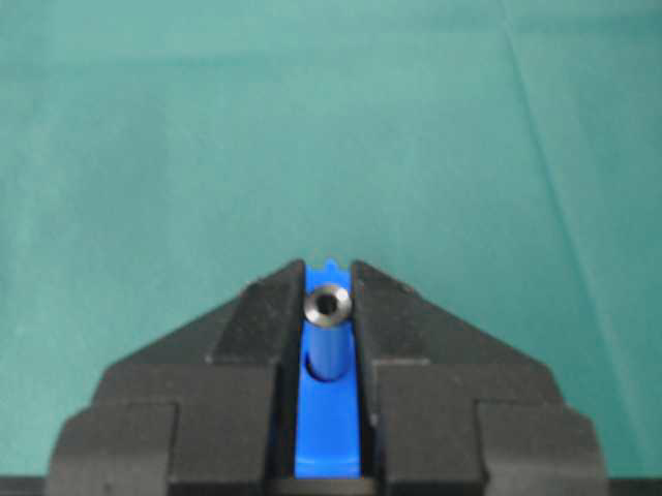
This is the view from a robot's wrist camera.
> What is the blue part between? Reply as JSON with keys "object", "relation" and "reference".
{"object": "blue part", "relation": "between", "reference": "dark gripper fingers"}
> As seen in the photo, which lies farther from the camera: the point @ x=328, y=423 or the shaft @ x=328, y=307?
The point @ x=328, y=423
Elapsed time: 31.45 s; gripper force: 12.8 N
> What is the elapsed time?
The elapsed time is 31.45 s.
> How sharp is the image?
Slightly soft and low resolution.
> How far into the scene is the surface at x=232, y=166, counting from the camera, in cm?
28.0cm
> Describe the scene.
Two dark gripper fingers reach in from the bottom of the view, with a bright blue part between them. The part has a rounded section with a shiny metallic end. Behind it is a plain green, cloth-like surface with a few creases.
